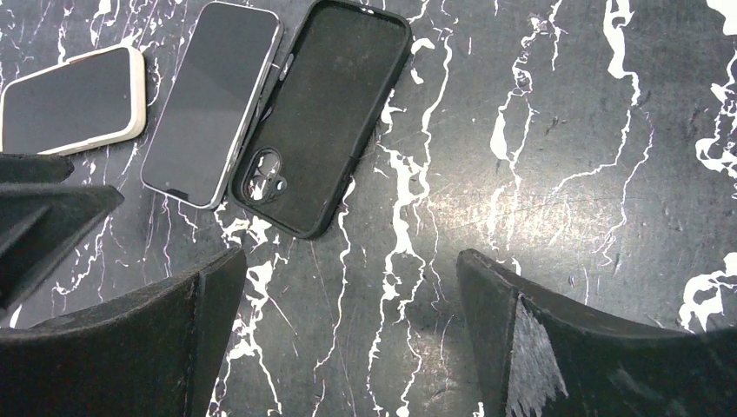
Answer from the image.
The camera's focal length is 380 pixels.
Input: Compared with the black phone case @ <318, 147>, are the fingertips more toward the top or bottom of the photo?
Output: The fingertips are closer to the bottom edge than the black phone case @ <318, 147>.
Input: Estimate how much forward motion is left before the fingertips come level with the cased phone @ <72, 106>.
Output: The cased phone @ <72, 106> is 182 millimetres ahead.
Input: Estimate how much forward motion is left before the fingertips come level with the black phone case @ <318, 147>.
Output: The black phone case is 106 millimetres ahead.
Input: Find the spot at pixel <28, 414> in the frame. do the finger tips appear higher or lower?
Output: The finger tips are higher in the frame.
